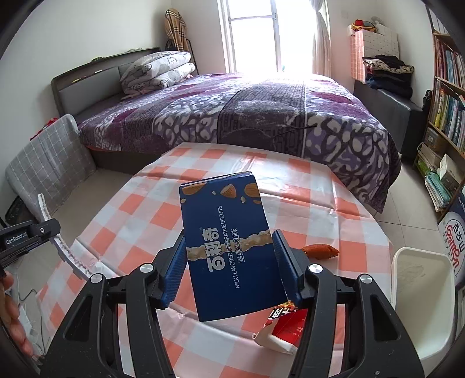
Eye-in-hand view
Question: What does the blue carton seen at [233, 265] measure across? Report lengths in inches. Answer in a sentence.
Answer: The real width of the blue carton seen at [233, 265] is roughly 2.0 in.

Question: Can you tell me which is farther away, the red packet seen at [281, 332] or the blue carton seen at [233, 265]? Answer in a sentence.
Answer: Looking at the red packet seen at [281, 332] and the blue carton seen at [233, 265], the one further back is the red packet.

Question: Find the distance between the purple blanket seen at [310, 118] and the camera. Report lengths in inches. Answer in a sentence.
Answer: The purple blanket seen at [310, 118] sits 17.0 in from the camera.

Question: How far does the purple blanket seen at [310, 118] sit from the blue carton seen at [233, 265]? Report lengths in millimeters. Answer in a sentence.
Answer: The 3D distance between the blue carton seen at [233, 265] and the purple blanket seen at [310, 118] comes to 464 mm.

